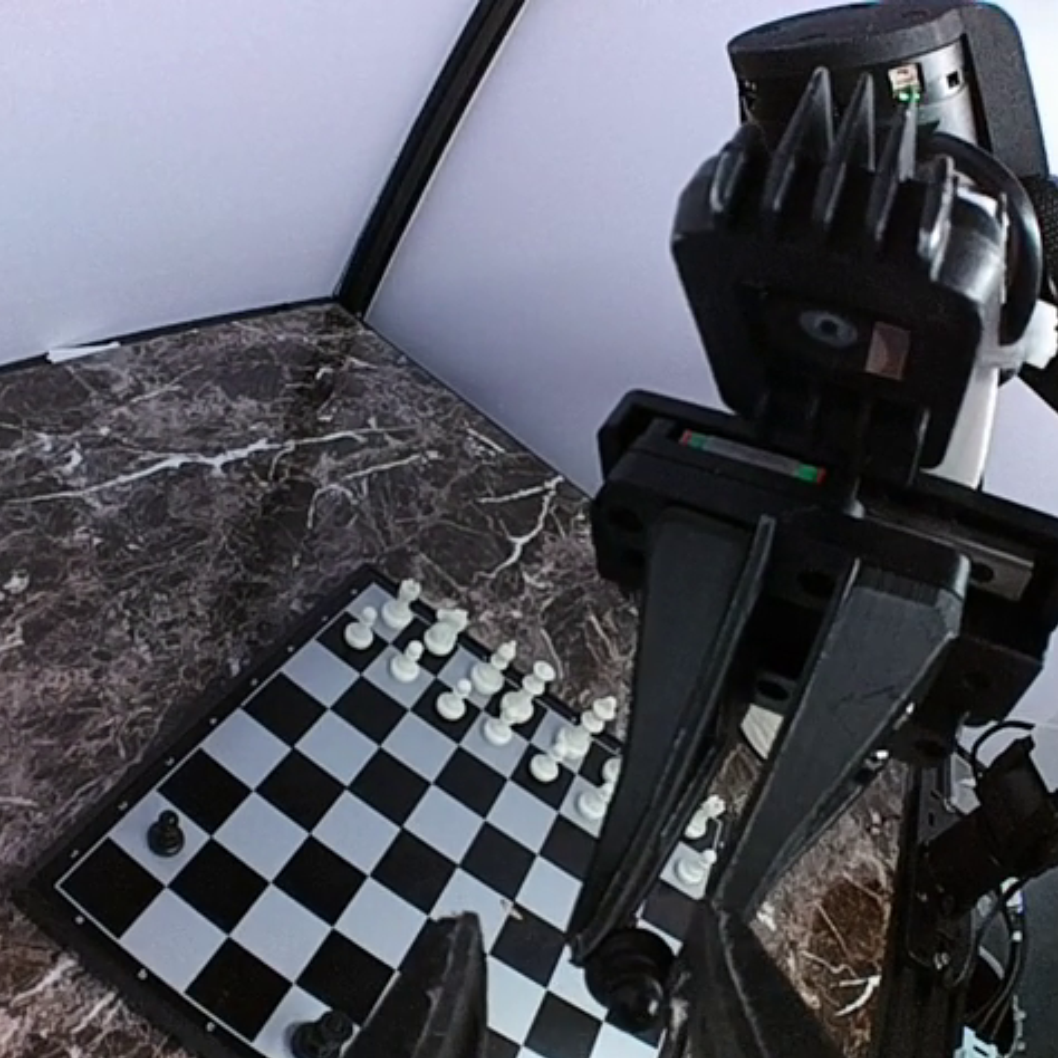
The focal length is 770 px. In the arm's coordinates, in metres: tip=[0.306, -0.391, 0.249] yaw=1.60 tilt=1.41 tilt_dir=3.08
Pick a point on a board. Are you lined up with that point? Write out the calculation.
Board: at (349, 815)
Where the gripper would land if lowered straight down: below the picture
Offset right in the picture ≈ -0.002 m
Offset up in the picture ≈ 0.149 m
Picture right, in the arm's axes = (cos(yaw), sin(yaw)) = (cos(1.60), sin(1.60)) = (-0.029, 1.000)
Picture up, in the arm's axes = (-sin(yaw), cos(yaw)) = (-1.000, -0.029)
Move = offset right · picture right + offset up · picture up = -0.002 · (-0.029, 1.000) + 0.149 · (-1.000, -0.029) = (-0.149, -0.006) m
Goal = tip + move = (0.306, -0.391) + (-0.149, -0.006) = (0.157, -0.397) m
Length of the move = √((-0.149)² + (-0.006)²) = 0.149 m
Lined up (within 0.02 m)? 0.149 ≥ 0.02, so no
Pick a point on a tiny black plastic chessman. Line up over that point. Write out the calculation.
Tiny black plastic chessman: at (318, 1039)
Where the gripper would land if lowered straight down: below the picture
Offset right in the picture ≈ 0.004 m
Offset up in the picture ≈ 0.042 m
Picture right, in the arm's axes = (cos(yaw), sin(yaw)) = (cos(1.60), sin(1.60)) = (-0.029, 1.000)
Picture up, in the arm's axes = (-sin(yaw), cos(yaw)) = (-1.000, -0.029)
Move = offset right · picture right + offset up · picture up = 0.004 · (-0.029, 1.000) + 0.042 · (-1.000, -0.029) = (-0.042, 0.003) m
Goal = tip + move = (0.306, -0.391) + (-0.042, 0.003) = (0.264, -0.388) m
Length of the move = √((-0.042)² + 0.003²) = 0.042 m
Lined up to begin with (within 0.02 m)? 0.042 ≥ 0.02, so no
